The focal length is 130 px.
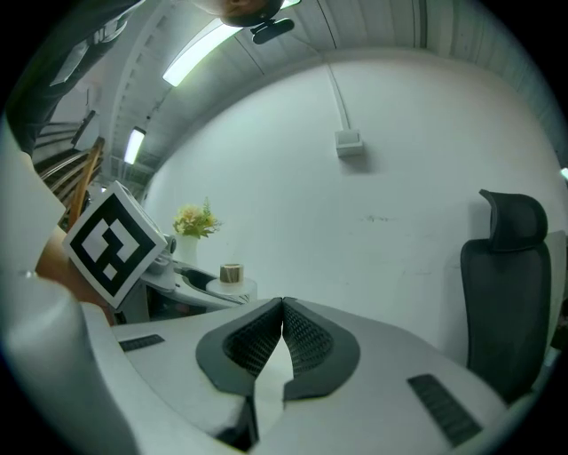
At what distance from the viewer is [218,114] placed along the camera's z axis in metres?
1.082

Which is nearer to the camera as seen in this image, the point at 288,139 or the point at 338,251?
the point at 338,251

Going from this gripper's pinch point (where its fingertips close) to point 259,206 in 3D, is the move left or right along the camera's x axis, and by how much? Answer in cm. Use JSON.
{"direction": "left", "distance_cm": 8.6}

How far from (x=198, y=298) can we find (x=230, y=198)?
1.951ft

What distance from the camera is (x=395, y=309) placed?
26.5cm

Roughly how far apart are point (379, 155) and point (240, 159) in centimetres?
65.0

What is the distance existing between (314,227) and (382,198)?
225 millimetres

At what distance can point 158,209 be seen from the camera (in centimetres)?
137.7

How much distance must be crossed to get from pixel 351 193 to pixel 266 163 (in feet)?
1.271

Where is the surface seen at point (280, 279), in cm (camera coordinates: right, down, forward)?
(-0.9, 18.4, 43.7)

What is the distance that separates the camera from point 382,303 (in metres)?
0.285

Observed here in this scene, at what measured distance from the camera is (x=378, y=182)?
0.344 metres

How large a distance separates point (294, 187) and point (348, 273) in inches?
13.30

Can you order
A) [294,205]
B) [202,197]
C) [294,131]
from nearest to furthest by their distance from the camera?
1. [294,205]
2. [294,131]
3. [202,197]

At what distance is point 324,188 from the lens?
422 mm

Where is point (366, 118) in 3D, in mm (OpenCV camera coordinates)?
(331, -420, 389)

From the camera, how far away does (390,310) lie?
271mm

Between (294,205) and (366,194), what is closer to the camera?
(366,194)

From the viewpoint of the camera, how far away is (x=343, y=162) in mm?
407

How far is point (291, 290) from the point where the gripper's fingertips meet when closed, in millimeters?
346

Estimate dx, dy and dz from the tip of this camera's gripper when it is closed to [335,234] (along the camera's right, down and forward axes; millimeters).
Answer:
(162, -28, 274)

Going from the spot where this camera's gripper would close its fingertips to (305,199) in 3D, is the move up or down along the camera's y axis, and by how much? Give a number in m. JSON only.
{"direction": "up", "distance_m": 0.142}

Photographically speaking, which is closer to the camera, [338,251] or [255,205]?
[338,251]

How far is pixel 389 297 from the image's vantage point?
28.1 centimetres

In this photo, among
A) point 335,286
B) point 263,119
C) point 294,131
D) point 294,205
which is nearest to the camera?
point 335,286

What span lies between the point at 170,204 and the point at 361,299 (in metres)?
1.618

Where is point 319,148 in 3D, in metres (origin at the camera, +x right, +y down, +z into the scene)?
(0.142, -0.292, 0.458)
